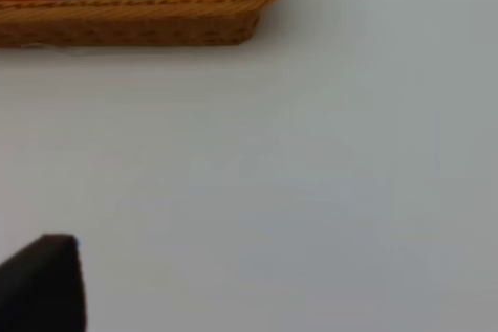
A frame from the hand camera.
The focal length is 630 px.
<question>Could you estimate how far the tan basket near (129, 26) is from the camera? Report lengths in cm. A rough figure will do.</question>
<answer>approximately 52 centimeters</answer>
<question>The tan basket near (129, 26), left or right of the fingertips, and how much? Report lengths in cm. A rough figure will do.</question>
<answer>left by 15 centimeters</answer>
